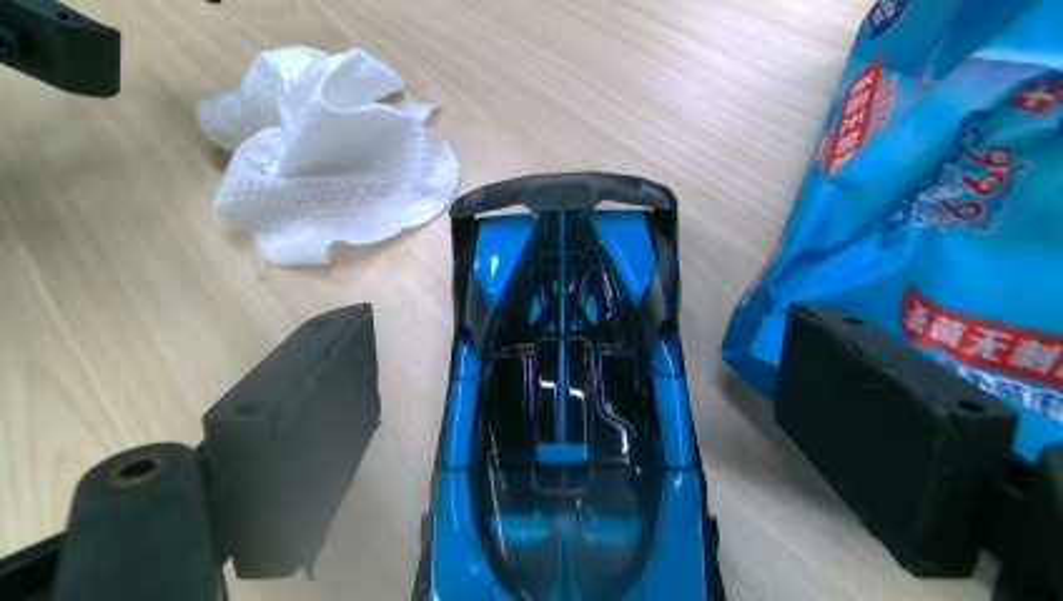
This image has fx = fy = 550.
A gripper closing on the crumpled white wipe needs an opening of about 9.7 centimetres.
